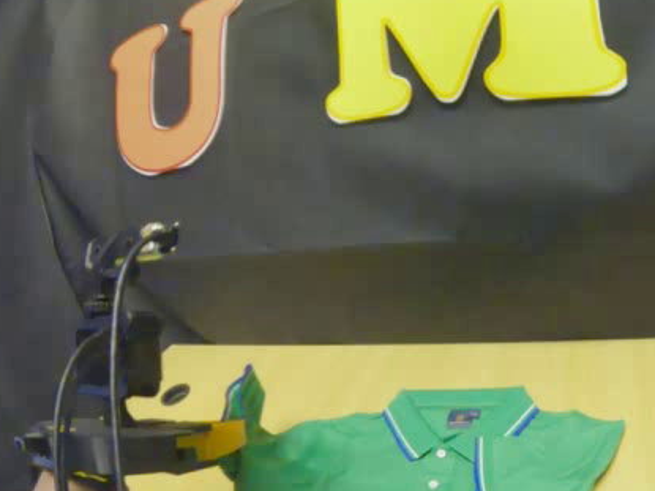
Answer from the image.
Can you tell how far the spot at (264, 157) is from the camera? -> 68.2 cm.
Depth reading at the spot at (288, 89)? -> 63.3 cm.
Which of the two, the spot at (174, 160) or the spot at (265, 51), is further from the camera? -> The spot at (174, 160).
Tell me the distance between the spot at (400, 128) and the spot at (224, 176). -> 27.8 cm.
